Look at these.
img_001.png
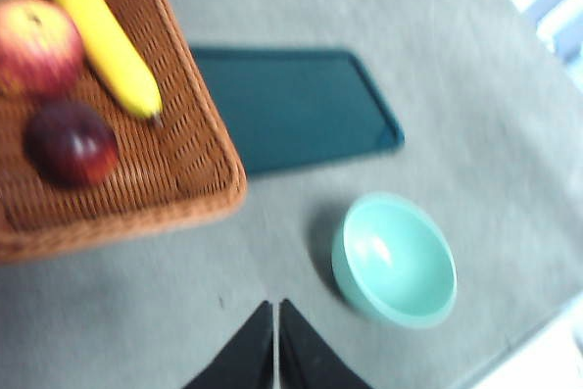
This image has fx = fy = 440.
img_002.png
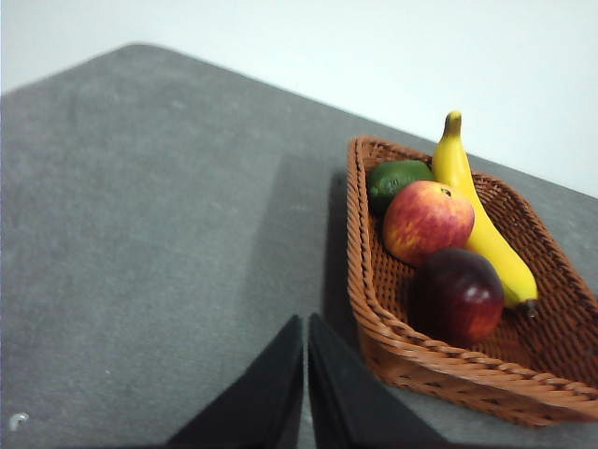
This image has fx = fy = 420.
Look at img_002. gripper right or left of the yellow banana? Left.
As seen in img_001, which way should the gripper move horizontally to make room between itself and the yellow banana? Right.
